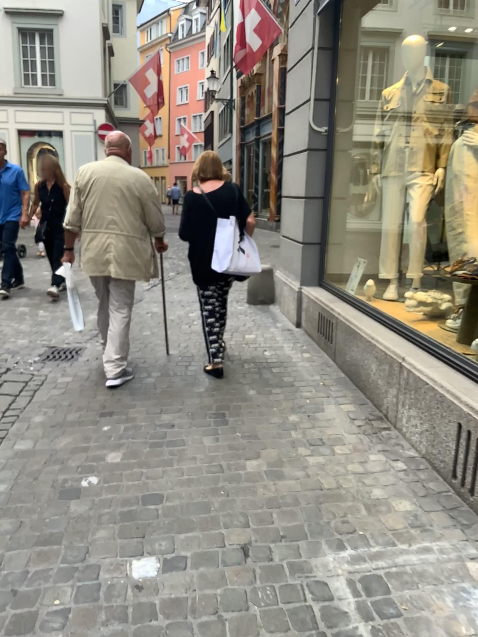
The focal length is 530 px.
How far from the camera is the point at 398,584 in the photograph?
1.78 metres

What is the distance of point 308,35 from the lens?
470 centimetres

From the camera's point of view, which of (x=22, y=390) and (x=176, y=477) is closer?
(x=176, y=477)

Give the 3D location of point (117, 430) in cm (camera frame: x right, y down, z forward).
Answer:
(-66, 65, 293)

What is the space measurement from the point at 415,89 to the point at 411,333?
1.84 metres

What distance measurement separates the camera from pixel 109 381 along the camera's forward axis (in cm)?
348

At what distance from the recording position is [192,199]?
3.68 meters

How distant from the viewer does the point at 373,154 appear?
4.75 m

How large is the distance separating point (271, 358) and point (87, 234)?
161 centimetres

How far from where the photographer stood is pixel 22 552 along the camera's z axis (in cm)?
199

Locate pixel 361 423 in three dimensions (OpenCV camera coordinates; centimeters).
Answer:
(68, 62, 297)

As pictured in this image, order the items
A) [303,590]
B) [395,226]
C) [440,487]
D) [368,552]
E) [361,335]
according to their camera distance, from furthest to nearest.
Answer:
[395,226]
[361,335]
[440,487]
[368,552]
[303,590]

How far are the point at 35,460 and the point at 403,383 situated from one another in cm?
193

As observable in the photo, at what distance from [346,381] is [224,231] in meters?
1.30

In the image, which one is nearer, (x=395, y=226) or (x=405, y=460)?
(x=405, y=460)

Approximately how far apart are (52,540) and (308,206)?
11.9 feet

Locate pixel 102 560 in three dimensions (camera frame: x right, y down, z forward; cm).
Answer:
(-49, 90, 193)

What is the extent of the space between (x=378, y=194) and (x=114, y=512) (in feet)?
11.9

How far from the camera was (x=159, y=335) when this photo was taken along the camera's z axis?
4.66 m

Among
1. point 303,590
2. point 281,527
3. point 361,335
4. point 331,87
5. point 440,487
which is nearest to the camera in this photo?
point 303,590

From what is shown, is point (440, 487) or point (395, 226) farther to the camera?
point (395, 226)

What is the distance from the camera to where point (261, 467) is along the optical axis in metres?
2.52

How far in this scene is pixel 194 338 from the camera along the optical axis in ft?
15.1
